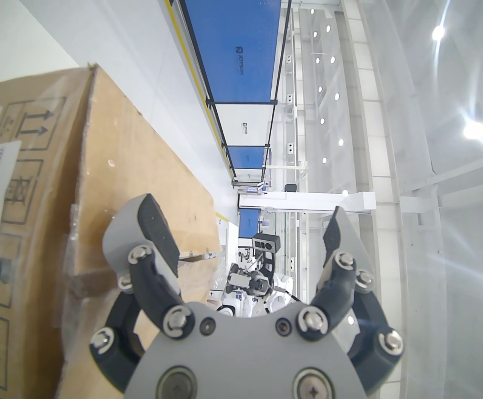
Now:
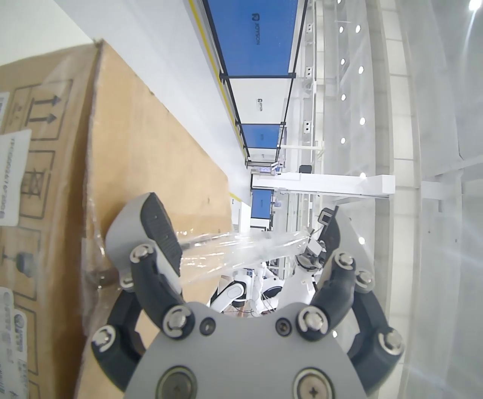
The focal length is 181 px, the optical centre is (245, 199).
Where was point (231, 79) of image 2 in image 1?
[217, 105]
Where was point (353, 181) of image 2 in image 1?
[337, 198]
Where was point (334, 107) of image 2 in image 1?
[315, 130]
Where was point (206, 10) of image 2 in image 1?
[193, 42]
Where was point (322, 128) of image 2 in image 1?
[305, 149]
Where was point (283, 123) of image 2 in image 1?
[268, 145]
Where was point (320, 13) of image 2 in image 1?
[298, 45]
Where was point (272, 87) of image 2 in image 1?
[256, 112]
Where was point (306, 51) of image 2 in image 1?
[287, 80]
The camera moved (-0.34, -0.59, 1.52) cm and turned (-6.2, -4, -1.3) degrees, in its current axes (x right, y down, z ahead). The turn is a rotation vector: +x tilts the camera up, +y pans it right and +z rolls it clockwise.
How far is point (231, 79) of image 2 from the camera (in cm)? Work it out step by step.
Same point in image 1: (217, 105)
Lens distortion: small
Without the rotation = (217, 105) rotated by (6.2, 4, 1.3) degrees = (231, 79)
Shift in x = 231 - 231 = 0 px, too small to triangulate
Depth: about 286.0 cm
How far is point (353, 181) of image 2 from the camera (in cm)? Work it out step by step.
Same point in image 1: (337, 198)
Lens distortion: small
Without the rotation = (337, 198) rotated by (6.2, 4, 1.3) degrees = (354, 180)
Shift in x = 354 - 353 = 1 px, too small to triangulate
Depth: about 591.9 cm
